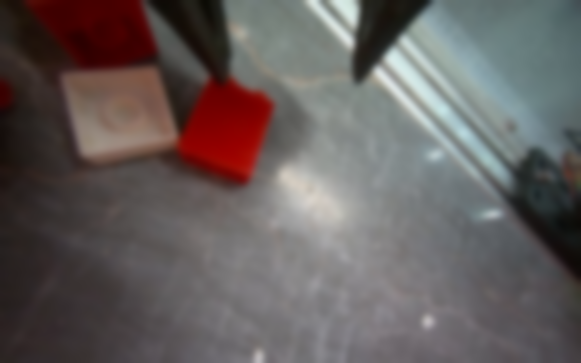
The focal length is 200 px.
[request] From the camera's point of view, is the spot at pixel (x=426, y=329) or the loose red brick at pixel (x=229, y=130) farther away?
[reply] the spot at pixel (x=426, y=329)
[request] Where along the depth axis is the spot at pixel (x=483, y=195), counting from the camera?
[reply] approximately 166 mm
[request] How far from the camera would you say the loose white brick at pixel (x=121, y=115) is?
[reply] approximately 80 mm
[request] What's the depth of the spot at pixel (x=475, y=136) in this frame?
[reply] approximately 178 mm
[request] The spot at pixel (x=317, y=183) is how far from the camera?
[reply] approximately 117 mm
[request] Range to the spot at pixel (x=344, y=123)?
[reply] approximately 133 mm
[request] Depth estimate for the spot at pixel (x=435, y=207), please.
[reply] approximately 145 mm
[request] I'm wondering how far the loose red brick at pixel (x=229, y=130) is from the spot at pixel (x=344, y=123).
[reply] approximately 76 mm
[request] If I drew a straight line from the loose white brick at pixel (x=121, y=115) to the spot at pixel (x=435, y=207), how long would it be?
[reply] approximately 186 mm
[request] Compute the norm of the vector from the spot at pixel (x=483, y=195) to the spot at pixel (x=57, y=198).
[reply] approximately 260 mm
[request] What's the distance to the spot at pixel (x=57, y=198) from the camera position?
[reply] approximately 79 mm
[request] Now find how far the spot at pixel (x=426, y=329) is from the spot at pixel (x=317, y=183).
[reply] approximately 105 mm
